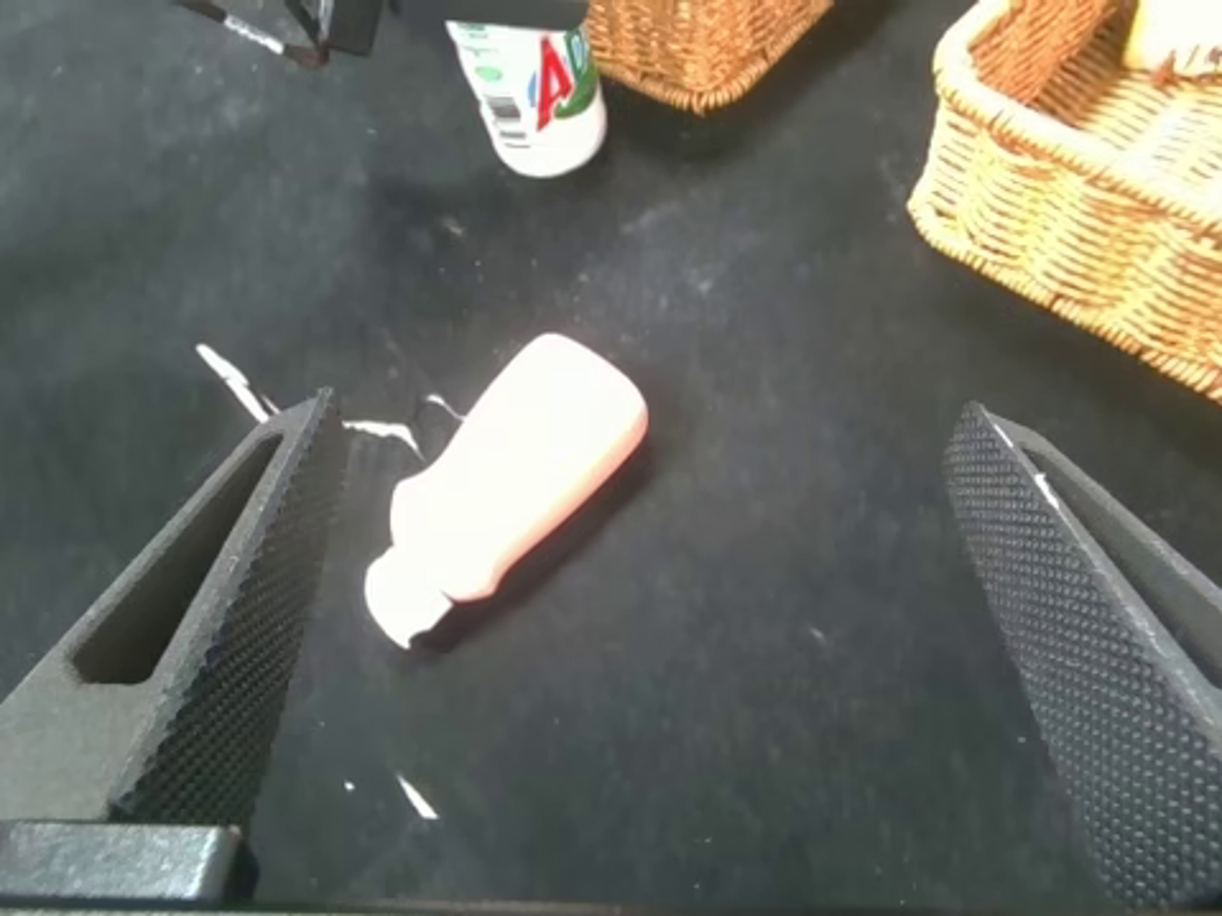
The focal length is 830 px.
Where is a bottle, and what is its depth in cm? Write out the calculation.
Pixel: (552, 429)
Edge pixels: (370, 608), (612, 366)
Size in the image = sqrt((612 - 370)^2 + (608 - 366)^2) = 342 px
True size: about 11.6 cm
Distance = focal length * true size / size in the image = 830 * 11.6 / 342 = 28.2 cm
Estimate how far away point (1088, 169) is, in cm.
23.6
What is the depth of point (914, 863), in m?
0.227
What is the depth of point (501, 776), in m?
0.263
